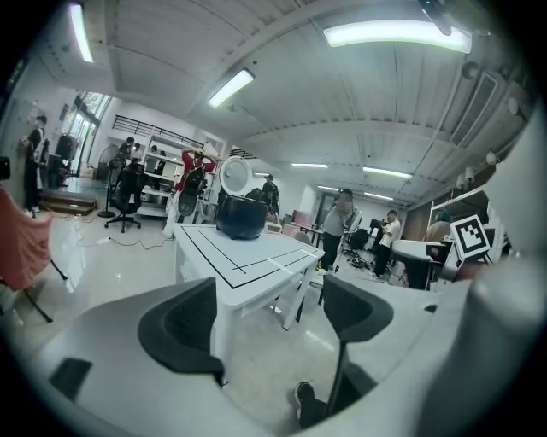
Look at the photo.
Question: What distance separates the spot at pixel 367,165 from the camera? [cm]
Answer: Approximately 321.8 cm

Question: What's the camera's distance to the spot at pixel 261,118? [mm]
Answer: Approximately 2549 mm

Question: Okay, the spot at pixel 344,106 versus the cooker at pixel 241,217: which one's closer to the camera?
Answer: The cooker at pixel 241,217

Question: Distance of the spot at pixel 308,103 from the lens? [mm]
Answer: Approximately 1781 mm

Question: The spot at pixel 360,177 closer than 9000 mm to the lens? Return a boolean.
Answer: True

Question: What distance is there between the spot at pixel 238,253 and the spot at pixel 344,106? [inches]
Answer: Approximately 102.3 in

